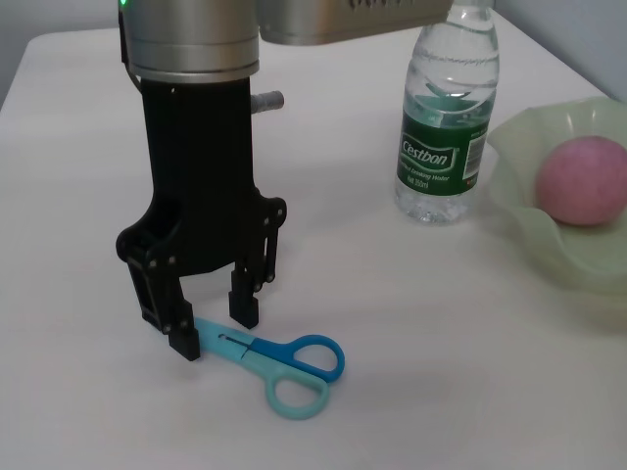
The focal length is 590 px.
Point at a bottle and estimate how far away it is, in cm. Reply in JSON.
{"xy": [446, 128], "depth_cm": 39.2}
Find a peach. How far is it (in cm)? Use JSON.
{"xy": [585, 180], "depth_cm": 41.1}
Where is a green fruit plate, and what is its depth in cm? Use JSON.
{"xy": [549, 246], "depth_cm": 37.8}
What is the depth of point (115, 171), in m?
0.498
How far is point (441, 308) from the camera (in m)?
0.379
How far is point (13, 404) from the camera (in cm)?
32.1
